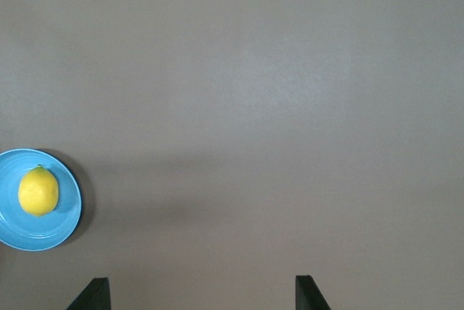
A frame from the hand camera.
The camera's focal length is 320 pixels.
Width-wise, the lemon comes in at 0.07 m.
The depth of the blue plate at 23,231 is 0.60 m.
